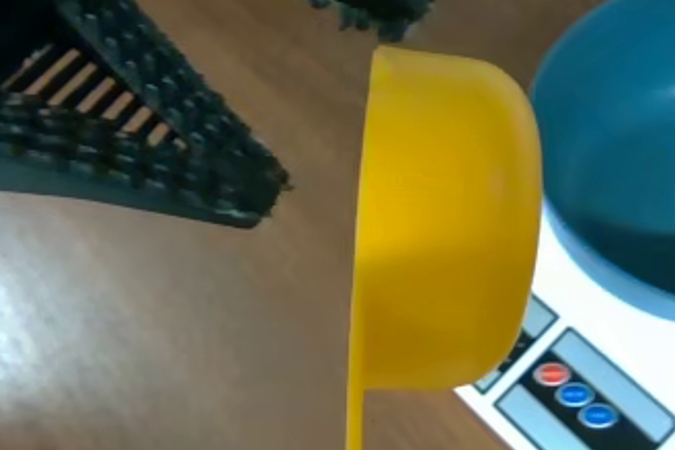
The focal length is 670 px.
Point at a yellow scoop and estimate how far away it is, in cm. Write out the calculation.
Position in the image: (450, 138)
Opposite edges: (354, 290), (526, 301)
Size in the image = sqrt((526 - 354)^2 + (301 - 290)^2) = 172 px
True size ≈ 2.6 cm
Distance from the camera = focal length * true size / size in the image = 670 * 2.6 / 172 = 10.1 cm
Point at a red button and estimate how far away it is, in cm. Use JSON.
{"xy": [550, 372], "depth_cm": 33.1}
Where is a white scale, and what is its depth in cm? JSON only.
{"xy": [614, 377], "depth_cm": 32.3}
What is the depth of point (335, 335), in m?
0.379
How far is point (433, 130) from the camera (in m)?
0.098
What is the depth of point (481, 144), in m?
0.099
